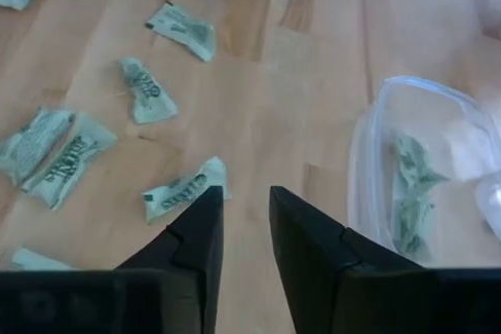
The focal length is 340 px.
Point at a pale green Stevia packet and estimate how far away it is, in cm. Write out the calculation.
Position in the image: (22, 152)
Edges: (4, 172), (55, 110)
Span in pixels = √((55 - 4)² + (172 - 110)²) = 80 px
Actual span ≈ 4.7 cm
Distance = focal length · actual span / span in pixels = 340 · 4.7 / 80 = 20.0 cm
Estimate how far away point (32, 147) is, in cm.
20.1
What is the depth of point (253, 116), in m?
0.256
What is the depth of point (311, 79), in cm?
28.4
